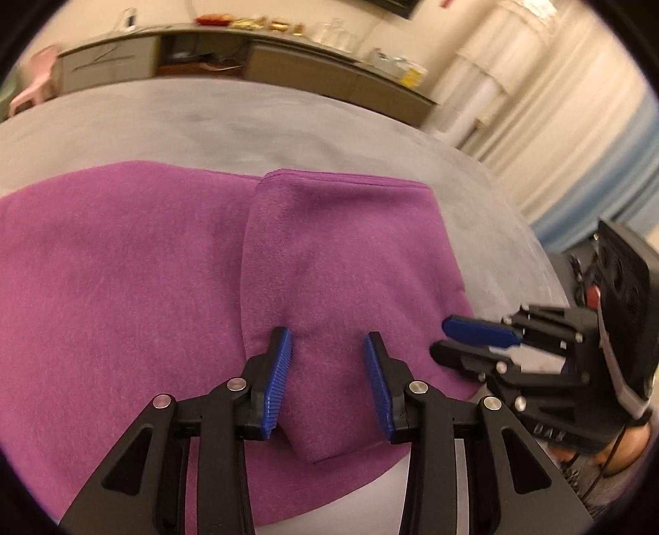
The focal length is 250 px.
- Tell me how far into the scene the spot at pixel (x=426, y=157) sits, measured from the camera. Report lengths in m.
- approximately 0.366 m
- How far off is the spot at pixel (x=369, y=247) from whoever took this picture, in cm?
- approximately 14.0 cm
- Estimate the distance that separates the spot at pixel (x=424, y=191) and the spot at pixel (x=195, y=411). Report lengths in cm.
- approximately 19.1 cm
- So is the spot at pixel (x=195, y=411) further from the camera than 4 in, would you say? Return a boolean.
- false
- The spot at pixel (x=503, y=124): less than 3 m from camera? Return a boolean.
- true
